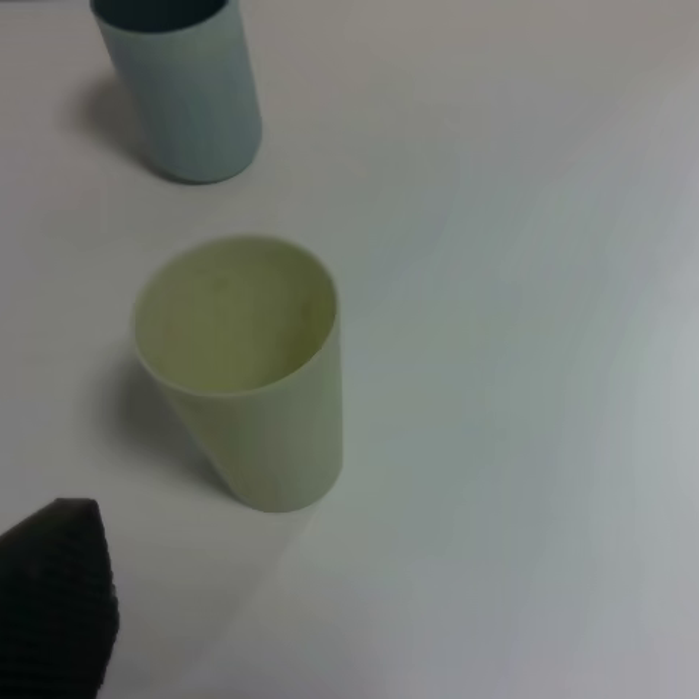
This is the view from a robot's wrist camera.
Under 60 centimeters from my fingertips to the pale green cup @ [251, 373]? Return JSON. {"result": true}
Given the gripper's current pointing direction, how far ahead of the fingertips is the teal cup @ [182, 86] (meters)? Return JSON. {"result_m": 0.369}
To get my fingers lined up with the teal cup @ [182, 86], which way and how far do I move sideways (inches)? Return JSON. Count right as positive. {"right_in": -5.2}
